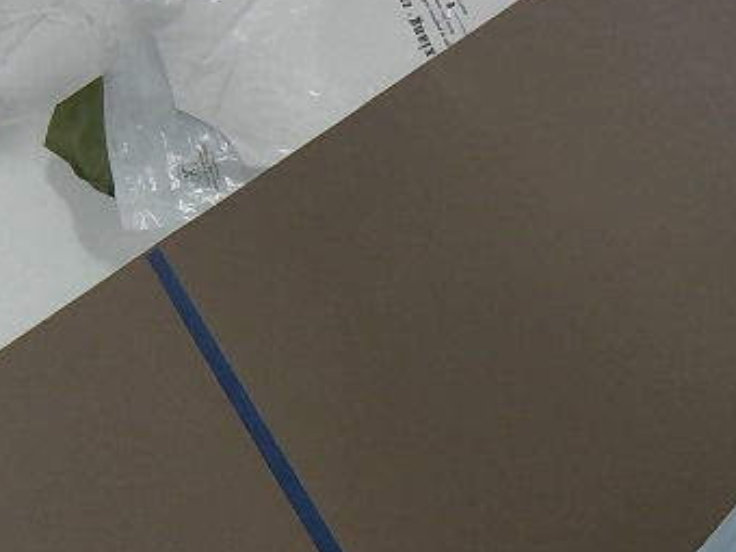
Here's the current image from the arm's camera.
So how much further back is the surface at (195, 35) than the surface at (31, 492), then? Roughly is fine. Approximately 295 mm.
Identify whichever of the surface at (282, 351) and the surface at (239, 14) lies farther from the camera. The surface at (239, 14).
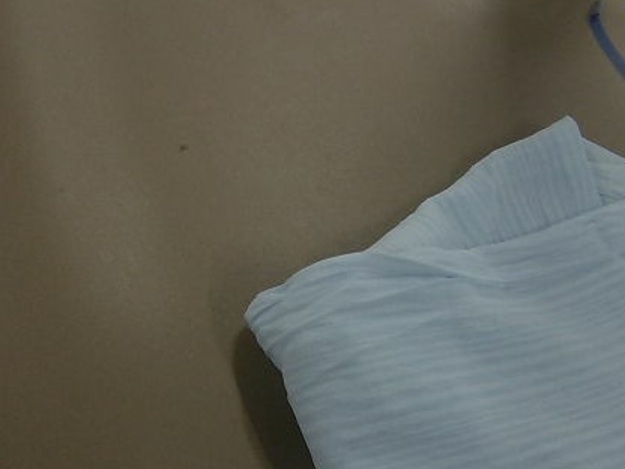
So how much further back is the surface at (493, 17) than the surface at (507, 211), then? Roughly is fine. Approximately 89 mm.
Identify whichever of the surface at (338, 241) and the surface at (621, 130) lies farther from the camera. The surface at (621, 130).
